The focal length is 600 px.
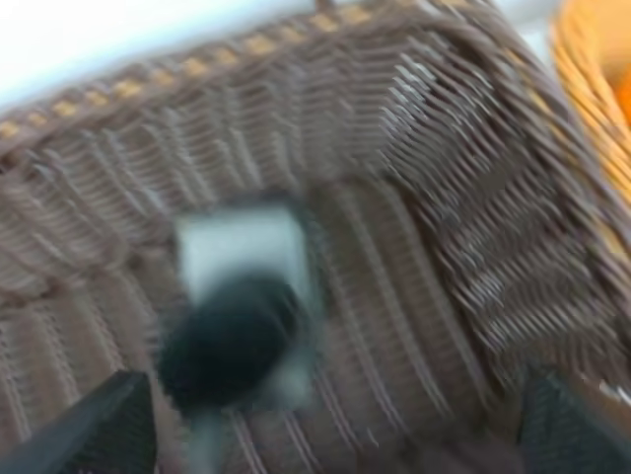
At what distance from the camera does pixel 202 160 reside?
0.806ft

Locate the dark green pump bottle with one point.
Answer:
(233,340)

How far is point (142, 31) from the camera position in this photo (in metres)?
0.302

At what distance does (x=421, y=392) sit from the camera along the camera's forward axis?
0.860ft

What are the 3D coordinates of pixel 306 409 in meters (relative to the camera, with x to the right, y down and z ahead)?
(-0.004, 0.077, 0.262)

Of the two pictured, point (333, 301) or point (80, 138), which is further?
point (333, 301)

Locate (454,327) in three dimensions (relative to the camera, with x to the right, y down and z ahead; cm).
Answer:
(6.2, 4.2, 26.9)

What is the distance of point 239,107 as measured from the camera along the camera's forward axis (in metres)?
0.225

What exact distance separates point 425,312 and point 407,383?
0.106 feet

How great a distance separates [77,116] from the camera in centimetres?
20.8

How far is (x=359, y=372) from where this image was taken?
0.871 ft

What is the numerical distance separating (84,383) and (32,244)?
0.065m

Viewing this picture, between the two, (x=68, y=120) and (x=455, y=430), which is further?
(x=455, y=430)

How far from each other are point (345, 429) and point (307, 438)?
0.67 inches

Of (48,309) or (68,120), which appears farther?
(48,309)

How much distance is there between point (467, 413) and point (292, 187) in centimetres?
12.7

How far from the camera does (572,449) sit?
0.094 meters

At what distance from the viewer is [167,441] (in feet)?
0.850
